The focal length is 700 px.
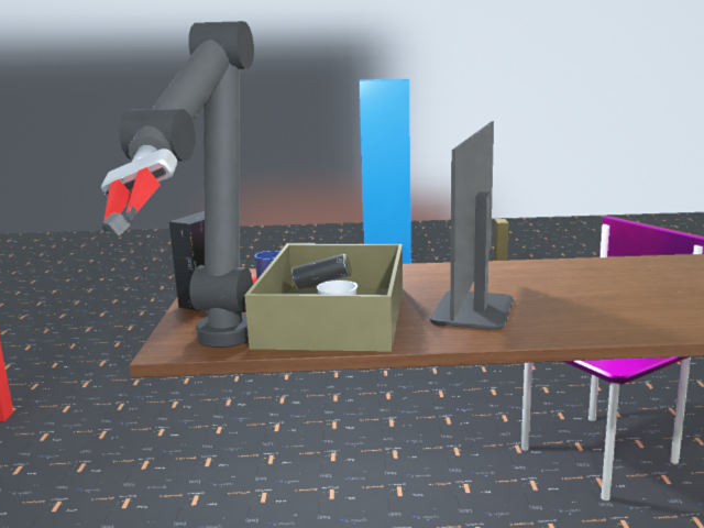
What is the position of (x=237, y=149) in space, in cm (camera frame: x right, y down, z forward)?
(-24.0, -24.1, 147.6)

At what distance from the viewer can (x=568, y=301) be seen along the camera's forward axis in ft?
5.514

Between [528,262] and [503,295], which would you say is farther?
[528,262]

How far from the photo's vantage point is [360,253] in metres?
1.798

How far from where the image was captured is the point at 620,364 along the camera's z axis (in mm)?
2271

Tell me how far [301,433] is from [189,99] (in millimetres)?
1783

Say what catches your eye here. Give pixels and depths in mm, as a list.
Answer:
- block (116,223): 1096 mm
- monitor (472,239): 1543 mm
- can (321,272): 1603 mm

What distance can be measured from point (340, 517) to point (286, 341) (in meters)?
1.081

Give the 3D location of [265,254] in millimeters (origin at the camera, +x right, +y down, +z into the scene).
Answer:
(-230, -25, 1880)

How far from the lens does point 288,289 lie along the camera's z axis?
1.814 m

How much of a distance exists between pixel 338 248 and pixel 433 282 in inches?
10.86

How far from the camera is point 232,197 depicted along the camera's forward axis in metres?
1.474

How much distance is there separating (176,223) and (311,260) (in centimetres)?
35.5

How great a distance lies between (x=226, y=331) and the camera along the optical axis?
148.3 cm

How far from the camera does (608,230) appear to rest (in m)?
2.594

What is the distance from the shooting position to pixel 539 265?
6.463ft

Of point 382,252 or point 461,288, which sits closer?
point 461,288

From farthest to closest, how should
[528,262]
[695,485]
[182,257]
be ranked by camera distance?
[695,485], [528,262], [182,257]
